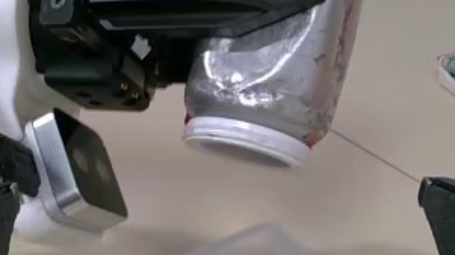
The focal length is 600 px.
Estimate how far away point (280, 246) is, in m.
0.322
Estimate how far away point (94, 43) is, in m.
0.201
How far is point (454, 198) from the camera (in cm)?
9.3
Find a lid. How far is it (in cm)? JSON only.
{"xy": [216, 133], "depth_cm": 18.2}
